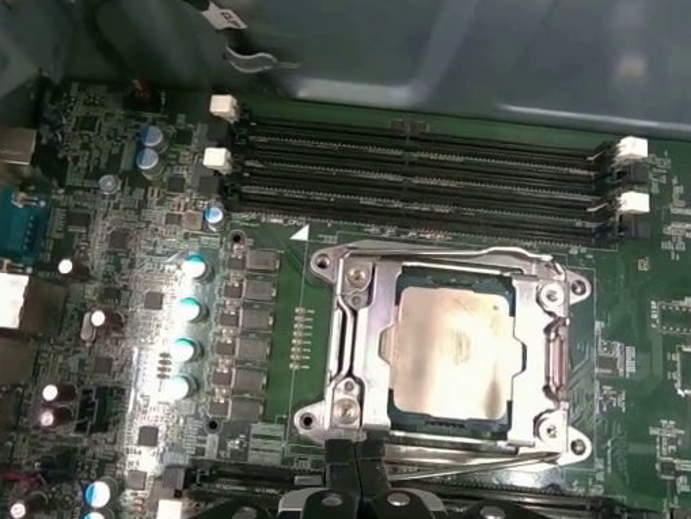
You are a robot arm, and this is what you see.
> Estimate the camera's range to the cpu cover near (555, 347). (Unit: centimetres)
19.0
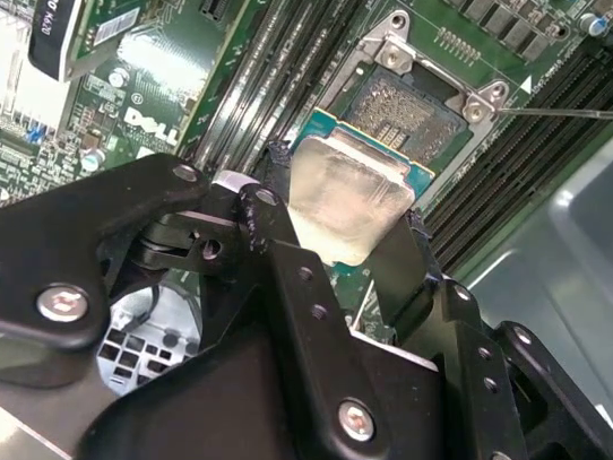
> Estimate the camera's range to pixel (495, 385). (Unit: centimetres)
8.6
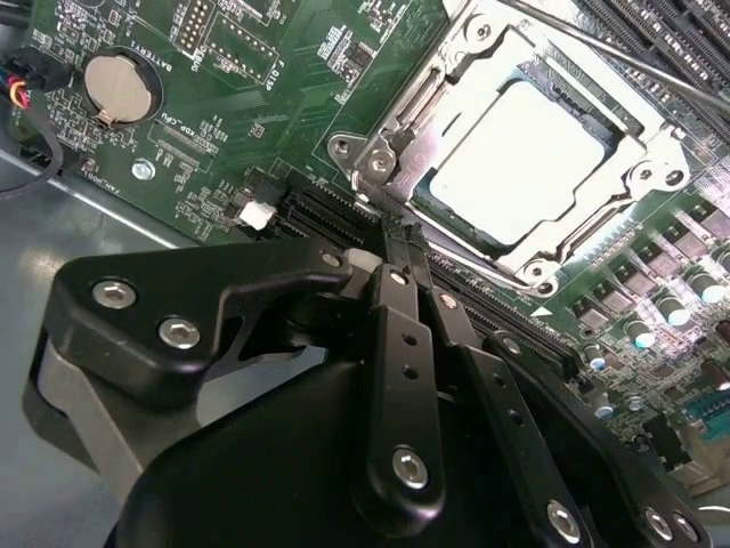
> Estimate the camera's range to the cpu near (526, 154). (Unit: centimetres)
13.7
